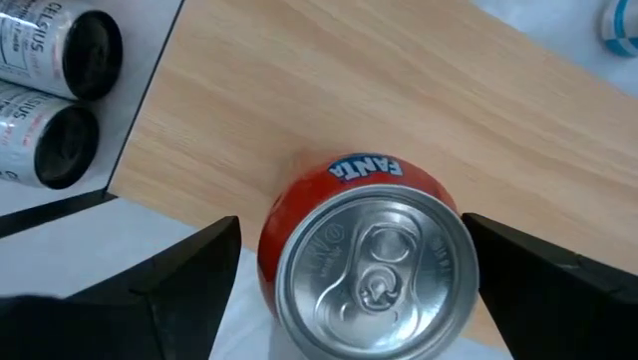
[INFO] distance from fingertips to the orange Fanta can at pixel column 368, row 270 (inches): 0.9
